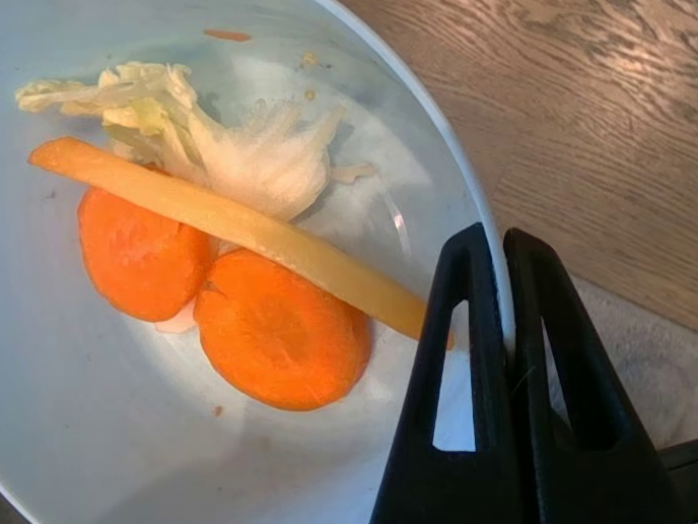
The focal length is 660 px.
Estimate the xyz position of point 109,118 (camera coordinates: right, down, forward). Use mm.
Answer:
(-50, -31, 150)

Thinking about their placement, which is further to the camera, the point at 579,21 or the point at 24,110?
the point at 579,21

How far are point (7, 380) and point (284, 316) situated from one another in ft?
0.200

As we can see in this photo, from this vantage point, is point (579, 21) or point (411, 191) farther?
point (579, 21)

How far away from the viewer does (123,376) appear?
171 millimetres

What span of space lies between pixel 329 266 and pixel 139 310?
0.053 metres

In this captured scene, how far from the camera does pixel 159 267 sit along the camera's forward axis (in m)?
0.158

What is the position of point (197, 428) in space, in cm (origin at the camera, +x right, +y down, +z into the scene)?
(-3.7, 4.2, 17.3)

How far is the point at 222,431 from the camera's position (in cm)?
17.3

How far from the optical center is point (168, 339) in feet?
0.582

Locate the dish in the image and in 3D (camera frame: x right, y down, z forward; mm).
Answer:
[99,310], at (-60, 12, 172)

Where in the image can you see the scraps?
(221,248)

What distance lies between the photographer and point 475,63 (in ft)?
2.451

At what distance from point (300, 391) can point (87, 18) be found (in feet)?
0.295

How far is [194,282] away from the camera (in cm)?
15.9

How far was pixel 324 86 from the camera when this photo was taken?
0.144 metres

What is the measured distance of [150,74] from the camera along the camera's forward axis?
0.485ft

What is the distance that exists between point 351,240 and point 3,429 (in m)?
0.085

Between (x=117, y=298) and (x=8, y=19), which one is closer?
(x=8, y=19)
